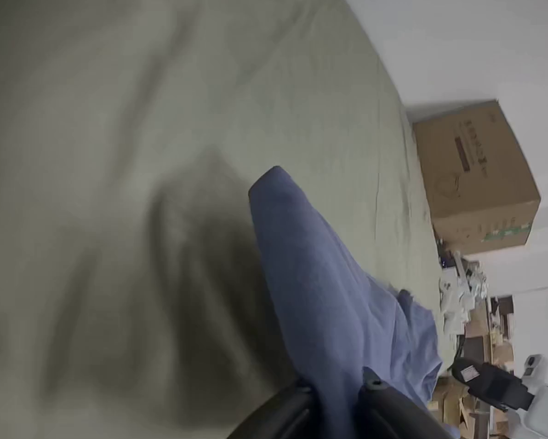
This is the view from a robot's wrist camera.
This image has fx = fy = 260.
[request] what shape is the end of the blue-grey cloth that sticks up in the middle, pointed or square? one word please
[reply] pointed
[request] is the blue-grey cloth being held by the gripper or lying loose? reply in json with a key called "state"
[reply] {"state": "held"}
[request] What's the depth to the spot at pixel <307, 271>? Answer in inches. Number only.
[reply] 4.2
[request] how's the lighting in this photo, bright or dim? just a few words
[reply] fairly dim, with soft shadows
